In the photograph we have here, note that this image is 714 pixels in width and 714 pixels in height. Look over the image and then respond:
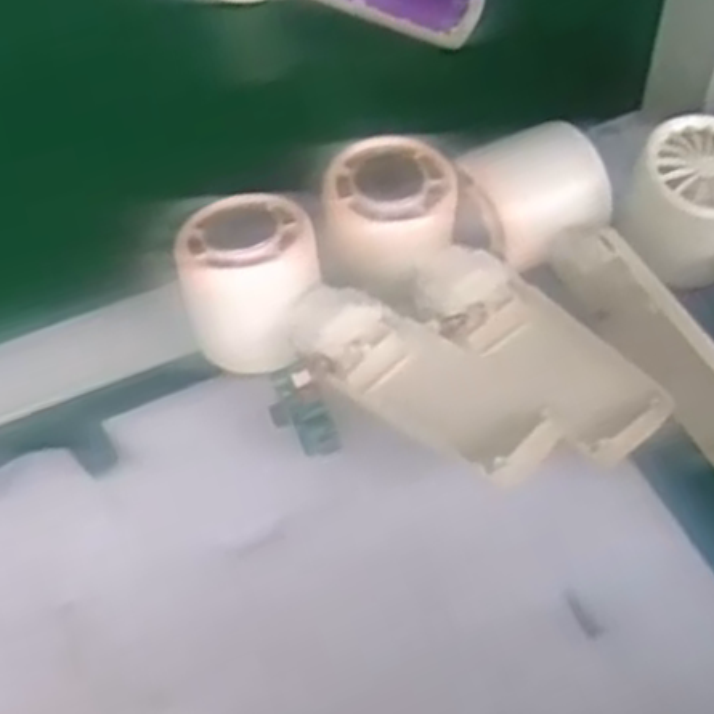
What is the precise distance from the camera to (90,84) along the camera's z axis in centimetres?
81.3

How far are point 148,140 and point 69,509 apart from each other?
44.0 centimetres

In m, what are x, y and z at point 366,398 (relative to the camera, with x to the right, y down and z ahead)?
(0.003, 0.015, 0.438)

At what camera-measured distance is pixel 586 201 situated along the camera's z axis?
0.500 metres

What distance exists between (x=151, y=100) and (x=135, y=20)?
5.8 centimetres

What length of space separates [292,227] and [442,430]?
104 mm

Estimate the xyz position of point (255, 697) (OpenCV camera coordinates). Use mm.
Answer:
(-34, 113, 406)

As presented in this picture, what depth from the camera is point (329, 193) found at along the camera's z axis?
49.1cm

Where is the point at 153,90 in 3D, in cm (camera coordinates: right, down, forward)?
(-14.4, -18.8, 81.6)

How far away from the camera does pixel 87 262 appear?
862 millimetres

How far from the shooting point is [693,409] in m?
0.460

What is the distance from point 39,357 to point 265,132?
1.211 feet

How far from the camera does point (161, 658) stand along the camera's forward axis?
16.35 inches

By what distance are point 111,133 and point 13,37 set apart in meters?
0.095

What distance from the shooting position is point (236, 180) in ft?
2.761

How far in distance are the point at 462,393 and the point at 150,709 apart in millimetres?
154

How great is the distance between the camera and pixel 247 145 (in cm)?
82.8

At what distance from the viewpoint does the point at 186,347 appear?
0.488 meters
